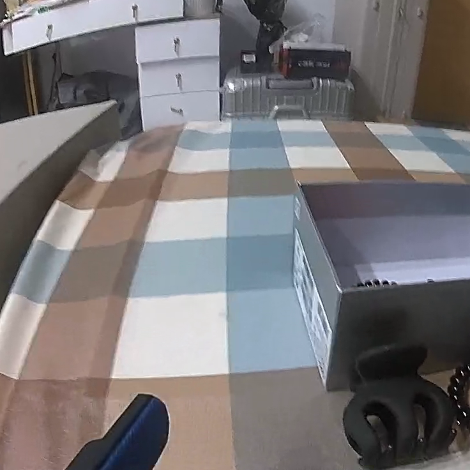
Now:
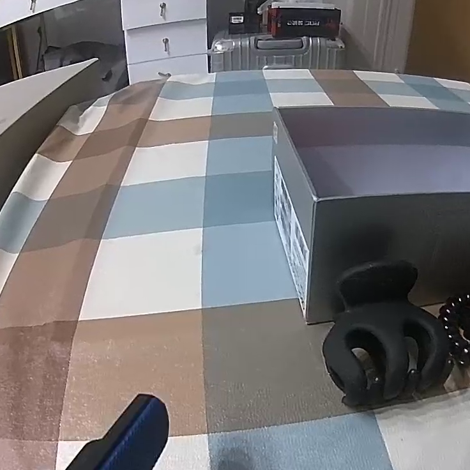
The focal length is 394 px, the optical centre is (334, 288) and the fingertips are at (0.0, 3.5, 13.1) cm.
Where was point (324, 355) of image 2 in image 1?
[343, 423]
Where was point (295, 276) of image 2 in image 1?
[316, 347]
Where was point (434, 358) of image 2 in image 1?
[440, 426]
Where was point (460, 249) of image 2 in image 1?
[467, 324]
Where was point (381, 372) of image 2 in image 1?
[393, 439]
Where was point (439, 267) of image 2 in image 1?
[448, 339]
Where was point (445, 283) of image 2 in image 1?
[454, 350]
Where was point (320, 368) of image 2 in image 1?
[338, 433]
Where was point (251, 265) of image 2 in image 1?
[273, 332]
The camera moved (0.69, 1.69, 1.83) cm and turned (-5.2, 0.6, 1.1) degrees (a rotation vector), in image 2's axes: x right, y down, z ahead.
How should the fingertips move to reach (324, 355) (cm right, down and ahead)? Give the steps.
In image 1: (343, 423)
Lens distortion: too large to triangulate
Estimated depth ≈ 13.8 cm
Right of the camera = (x - centre x) * depth / focal length = (324 - 334) * 13.8 / 394 = -0.4 cm
Down from the camera = (y - centre y) * depth / focal length = (355 - 288) * 13.8 / 394 = 2.3 cm
From the fingertips = (right, down, depth) - fingertips = (-0.4, 2.3, 13.8) - (0.0, 3.5, 13.1) = (-0.4, -1.2, 0.7) cm
Between the fingers? maybe
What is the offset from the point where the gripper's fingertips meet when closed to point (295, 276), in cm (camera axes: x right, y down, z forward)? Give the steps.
In image 1: (316, 347)
Lens distortion: small
Corrected for the turn = (316, 347) rotated by (5.2, -0.6, -1.1) degrees = (313, 311)
Shift in y = 311 - 276 = 35 px
Pixels from centre = 311 - 288 = 23 px
Depth = (focal length * move down - pixels from centre * move ahead) / shift = (394 * 1.69 - 23 * 1.83) / 35 = (665.86 - 42.09) / 35 = 623.77 / 35 = 17.8 cm
Right of the camera = (x - centre x) * depth / focal length = (295 - 334) * 17.8 / 394 = -1.8 cm
Down from the camera = (y - centre y) * depth / focal length = (276 - 288) * 17.8 / 394 = -0.5 cm
From the fingertips = (right, down, depth) - fingertips = (-1.8, -0.5, 17.8) - (0.0, 3.5, 13.1) = (-1.8, -4.0, 4.7) cm
Between the fingers? no
